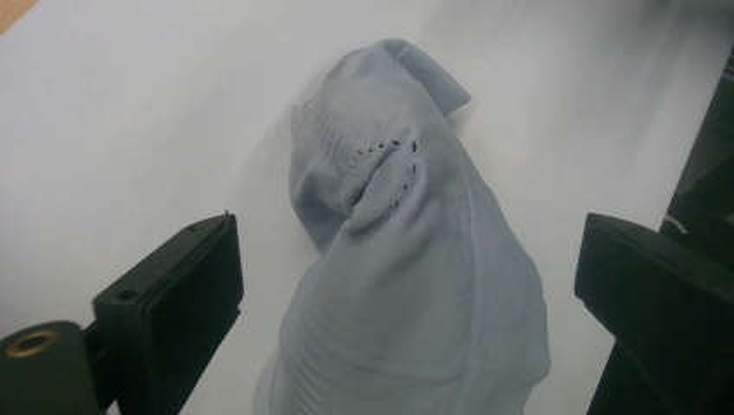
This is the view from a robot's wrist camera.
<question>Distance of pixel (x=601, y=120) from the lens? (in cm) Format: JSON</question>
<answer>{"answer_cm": 27.6}</answer>
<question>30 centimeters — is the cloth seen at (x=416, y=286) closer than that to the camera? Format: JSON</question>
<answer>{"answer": true}</answer>
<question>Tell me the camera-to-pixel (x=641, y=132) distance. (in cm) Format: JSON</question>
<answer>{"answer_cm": 27.4}</answer>
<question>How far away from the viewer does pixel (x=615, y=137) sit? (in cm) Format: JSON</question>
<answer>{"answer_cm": 27.2}</answer>
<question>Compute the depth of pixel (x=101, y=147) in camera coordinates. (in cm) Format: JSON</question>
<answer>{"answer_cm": 26.7}</answer>
